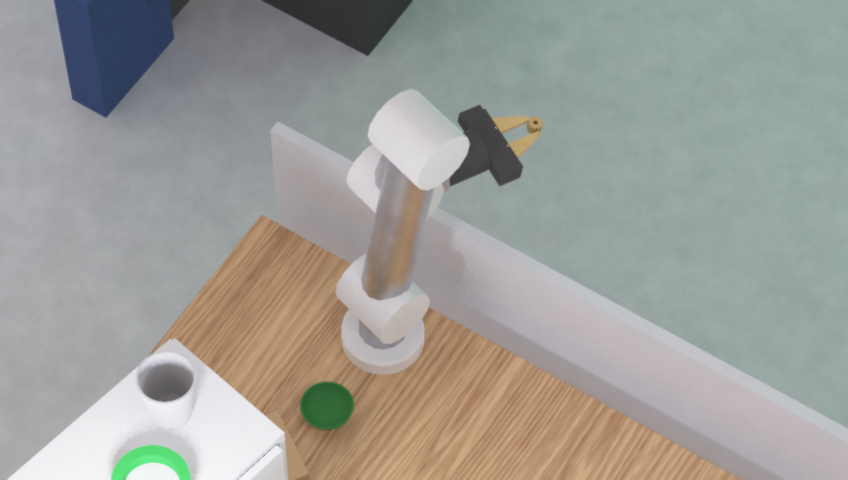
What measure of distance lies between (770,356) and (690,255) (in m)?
0.269

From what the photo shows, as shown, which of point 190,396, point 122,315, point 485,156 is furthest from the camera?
point 122,315

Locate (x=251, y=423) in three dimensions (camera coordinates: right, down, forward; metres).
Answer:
(-0.232, 0.247, 3.433)

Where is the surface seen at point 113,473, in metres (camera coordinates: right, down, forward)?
(-0.410, 0.308, 3.365)

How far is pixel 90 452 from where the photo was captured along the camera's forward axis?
340.8cm

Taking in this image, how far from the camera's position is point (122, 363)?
4910 mm

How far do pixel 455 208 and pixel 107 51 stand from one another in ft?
2.492

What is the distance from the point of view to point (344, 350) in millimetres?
3884

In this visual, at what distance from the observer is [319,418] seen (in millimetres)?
3827

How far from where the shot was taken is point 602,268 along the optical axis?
503.4cm

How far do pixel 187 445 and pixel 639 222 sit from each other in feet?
6.110

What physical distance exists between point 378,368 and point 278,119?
1.452 m

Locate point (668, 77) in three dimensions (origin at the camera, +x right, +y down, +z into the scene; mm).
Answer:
(506, -337, 5282)

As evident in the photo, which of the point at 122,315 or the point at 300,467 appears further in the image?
the point at 122,315

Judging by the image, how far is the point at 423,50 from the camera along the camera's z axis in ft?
17.432

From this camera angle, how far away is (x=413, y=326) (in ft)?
12.512

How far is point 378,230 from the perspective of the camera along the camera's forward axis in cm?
364.6

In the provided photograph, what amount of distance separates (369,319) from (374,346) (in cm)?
10.3

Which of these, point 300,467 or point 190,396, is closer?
point 190,396

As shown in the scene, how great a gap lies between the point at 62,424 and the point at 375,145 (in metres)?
1.519

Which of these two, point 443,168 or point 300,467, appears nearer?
point 443,168

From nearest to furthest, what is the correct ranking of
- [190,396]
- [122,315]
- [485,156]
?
[190,396]
[485,156]
[122,315]

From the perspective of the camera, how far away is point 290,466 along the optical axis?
375.7 cm
